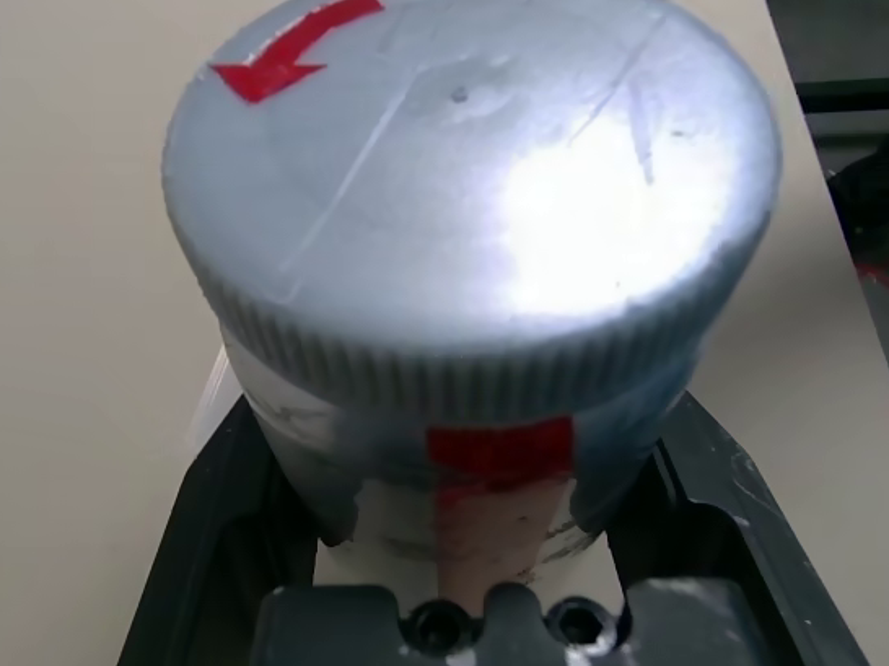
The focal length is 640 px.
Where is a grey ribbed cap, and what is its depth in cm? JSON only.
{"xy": [479, 219], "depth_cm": 5.2}
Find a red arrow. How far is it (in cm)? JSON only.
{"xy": [254, 80], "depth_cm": 6.4}
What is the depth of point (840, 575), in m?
0.223
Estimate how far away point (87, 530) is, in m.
0.238
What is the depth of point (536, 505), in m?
0.072
